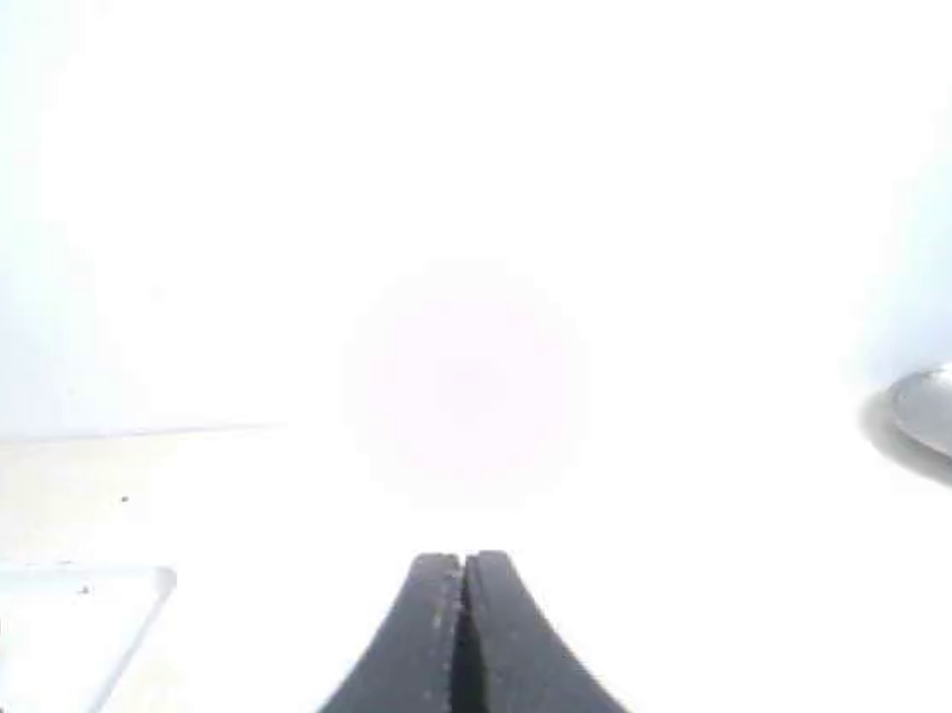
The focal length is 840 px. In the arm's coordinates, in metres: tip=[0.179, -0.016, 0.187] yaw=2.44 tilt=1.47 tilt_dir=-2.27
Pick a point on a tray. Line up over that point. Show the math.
Tray: at (93, 664)
Where the gripper would land: below the image
Error right in the image ≈ -0.199 m
Error up in the image ≈ 0.243 m
Image right, in the arm's axes = (cos(yaw), sin(yaw)) = (cos(2.44), sin(2.44)) = (-0.764, 0.645)
Image up, in the arm's axes = (-sin(yaw), cos(yaw)) = (-0.645, -0.764)
Move = error right · image right + error up · image up = -0.199 · (-0.764, 0.645) + 0.243 · (-0.645, -0.764) = (-0.005, -0.314) m
Goal = tip + move = (0.179, -0.016) + (-0.005, -0.314) = (0.174, -0.330) m
Distance to move = √((-0.005)² + (-0.314)²) = 0.314 m
Lined up to begin with (within 0.02 m)? 0.314 ≥ 0.02, so no
